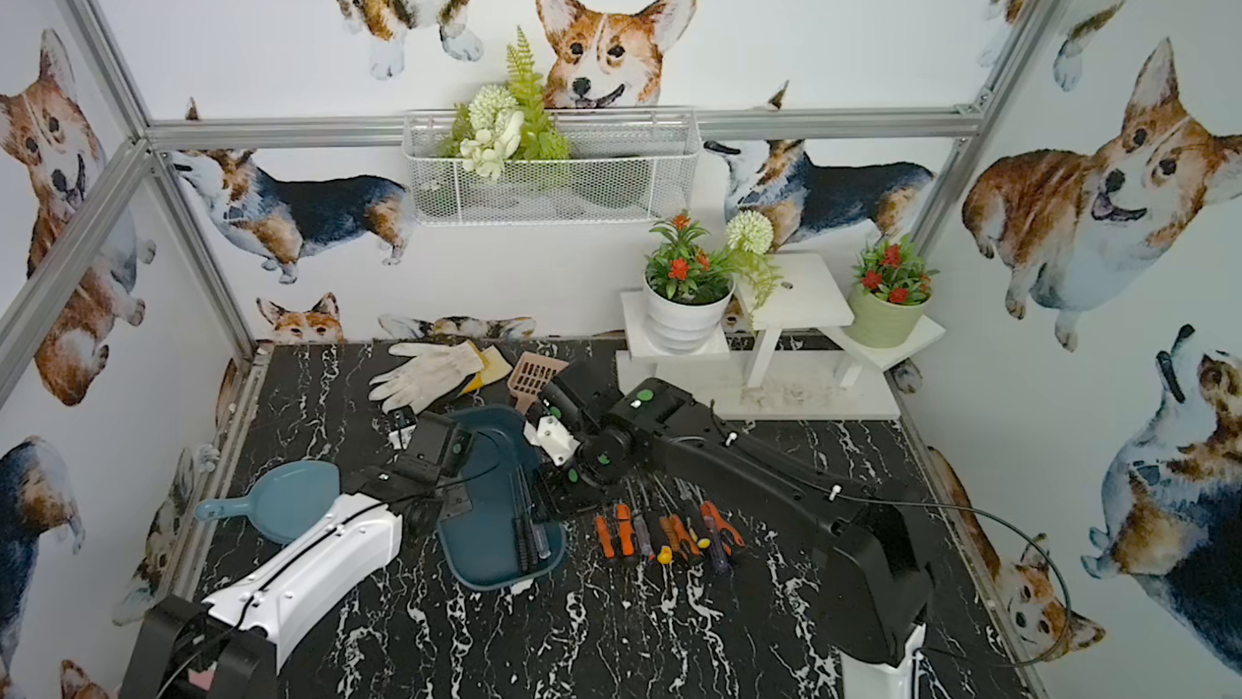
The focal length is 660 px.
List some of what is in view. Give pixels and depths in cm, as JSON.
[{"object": "small orange handle screwdriver", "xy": [681, 529], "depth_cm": 96.7}, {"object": "blue dustpan scoop", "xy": [275, 501], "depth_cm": 102.9}, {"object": "yellow sponge", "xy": [495, 364], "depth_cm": 119.3}, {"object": "white pot red flowers", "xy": [688, 286], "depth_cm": 88.9}, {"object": "green pot red flowers", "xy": [888, 298], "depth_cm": 93.9}]
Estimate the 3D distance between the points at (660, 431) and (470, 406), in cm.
58.5
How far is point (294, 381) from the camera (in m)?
1.19
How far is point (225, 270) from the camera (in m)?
1.14
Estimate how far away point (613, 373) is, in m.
1.19
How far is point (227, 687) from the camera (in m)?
0.43
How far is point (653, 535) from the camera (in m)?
0.95
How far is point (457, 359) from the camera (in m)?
1.19
